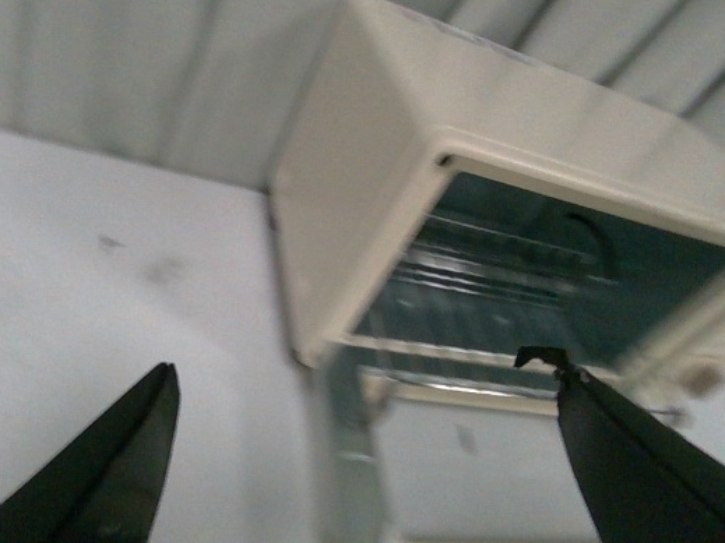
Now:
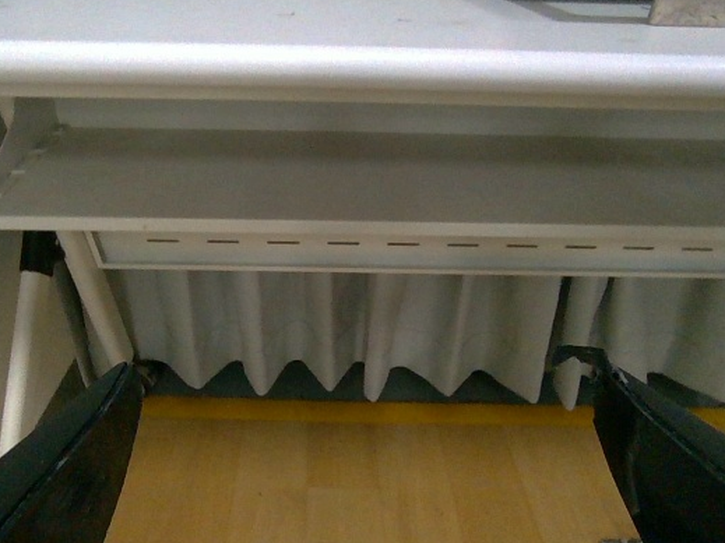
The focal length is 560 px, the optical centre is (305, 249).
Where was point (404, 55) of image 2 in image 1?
out of view
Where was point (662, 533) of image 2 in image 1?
on the gripper
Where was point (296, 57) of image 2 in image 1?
out of view
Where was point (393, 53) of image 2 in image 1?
out of view
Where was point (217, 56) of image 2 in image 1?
out of view
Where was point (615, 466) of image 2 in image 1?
on the gripper
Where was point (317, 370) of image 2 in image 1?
hidden
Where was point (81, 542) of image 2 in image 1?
on the gripper
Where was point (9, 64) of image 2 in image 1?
out of view
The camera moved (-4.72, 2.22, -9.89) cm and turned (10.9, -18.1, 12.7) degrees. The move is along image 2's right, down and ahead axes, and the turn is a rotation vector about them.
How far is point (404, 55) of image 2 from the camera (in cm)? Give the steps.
Same point in image 1: out of view, so can't triangulate
Depth ≈ 33.0 cm
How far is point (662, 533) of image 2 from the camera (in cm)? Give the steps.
Same point in image 1: it moves with the camera, so can't triangulate
Depth ≈ 8.2 cm
